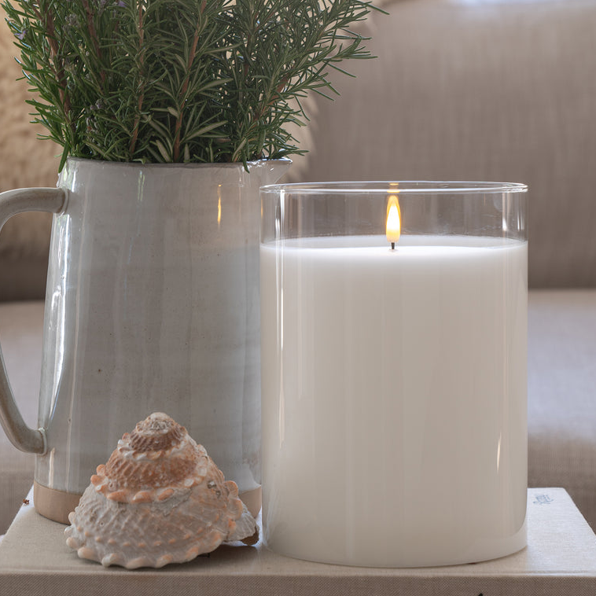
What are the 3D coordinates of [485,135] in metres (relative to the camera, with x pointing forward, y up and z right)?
(1.54, 0.28, 0.32)

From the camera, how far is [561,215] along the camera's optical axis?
1.54m

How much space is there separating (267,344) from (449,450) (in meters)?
0.11

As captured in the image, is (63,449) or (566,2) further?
(566,2)

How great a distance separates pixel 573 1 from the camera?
62.7 inches

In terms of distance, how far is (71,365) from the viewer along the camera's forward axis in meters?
0.51

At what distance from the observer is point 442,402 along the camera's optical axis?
0.45m

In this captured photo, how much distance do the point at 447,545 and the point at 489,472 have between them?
0.14ft

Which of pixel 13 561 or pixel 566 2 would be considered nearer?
pixel 13 561

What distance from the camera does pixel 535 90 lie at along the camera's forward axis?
1544 millimetres

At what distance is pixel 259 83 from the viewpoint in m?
0.49

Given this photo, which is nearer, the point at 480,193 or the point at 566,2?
the point at 480,193

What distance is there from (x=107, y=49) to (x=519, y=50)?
1.22m

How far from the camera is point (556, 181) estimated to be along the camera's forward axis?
1537mm

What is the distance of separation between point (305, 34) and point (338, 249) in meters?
0.13

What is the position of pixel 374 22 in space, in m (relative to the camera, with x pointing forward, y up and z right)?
(1.57, 0.49, 0.14)

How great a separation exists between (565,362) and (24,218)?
2.88 ft

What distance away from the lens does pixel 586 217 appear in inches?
60.8

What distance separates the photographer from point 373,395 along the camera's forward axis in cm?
44

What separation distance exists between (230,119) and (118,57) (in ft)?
0.26

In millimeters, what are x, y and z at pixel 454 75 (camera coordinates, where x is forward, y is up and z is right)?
(1549, 390, 273)
